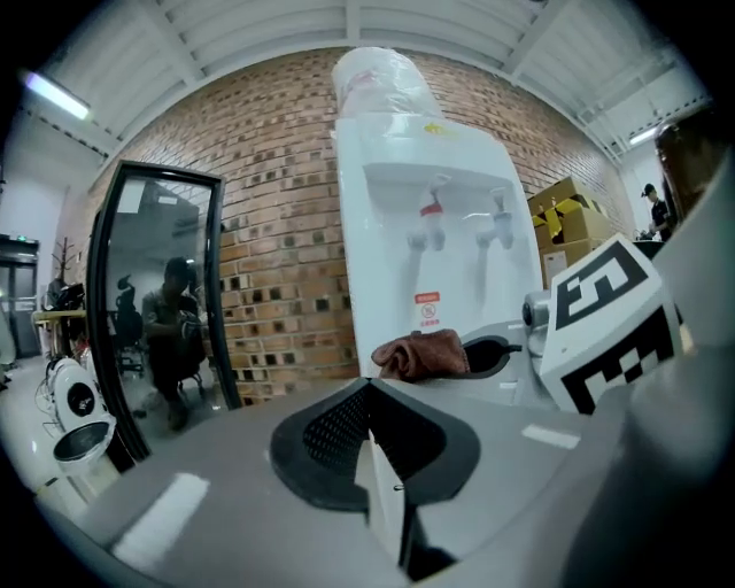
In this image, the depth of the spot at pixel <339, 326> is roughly 590 mm.
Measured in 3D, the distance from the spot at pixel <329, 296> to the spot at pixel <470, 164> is 523 mm.
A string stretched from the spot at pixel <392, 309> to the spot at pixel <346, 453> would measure 153 mm.
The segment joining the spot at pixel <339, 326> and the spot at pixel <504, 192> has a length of 568 mm.
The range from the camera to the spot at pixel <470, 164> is 188 mm.
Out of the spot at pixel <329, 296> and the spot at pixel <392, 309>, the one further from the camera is the spot at pixel <329, 296>.
